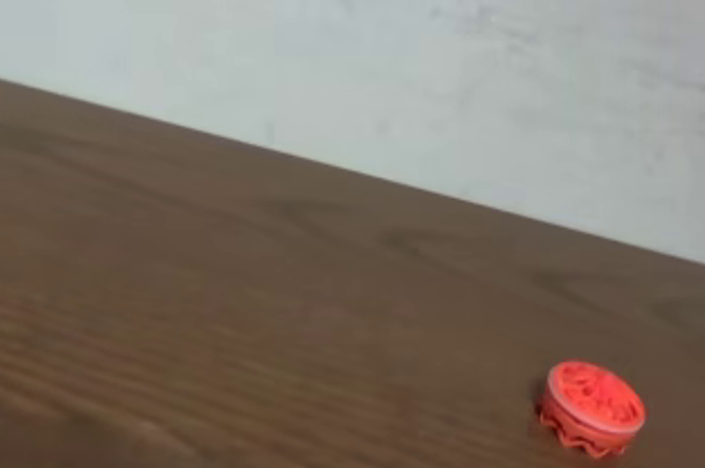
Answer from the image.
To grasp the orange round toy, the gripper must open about 50 millimetres.
